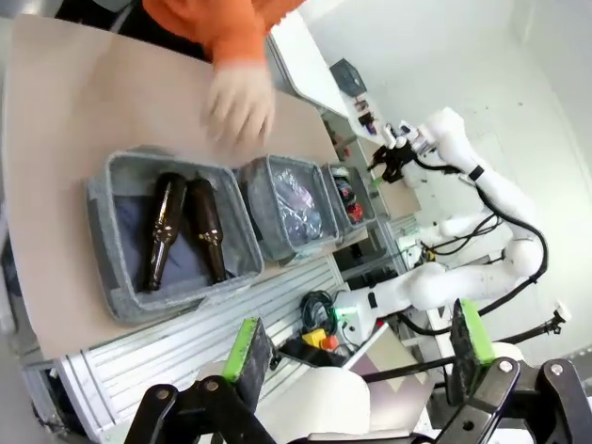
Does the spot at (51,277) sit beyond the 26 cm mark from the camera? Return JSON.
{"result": true}
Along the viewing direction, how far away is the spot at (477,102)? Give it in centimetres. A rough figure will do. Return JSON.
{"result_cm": 312}
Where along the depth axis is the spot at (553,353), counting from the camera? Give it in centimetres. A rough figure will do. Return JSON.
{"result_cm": 295}
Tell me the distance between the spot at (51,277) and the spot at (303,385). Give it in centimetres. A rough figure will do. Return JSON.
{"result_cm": 36}
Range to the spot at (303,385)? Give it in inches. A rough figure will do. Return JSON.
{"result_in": 16}
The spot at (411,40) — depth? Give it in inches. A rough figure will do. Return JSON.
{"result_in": 116}
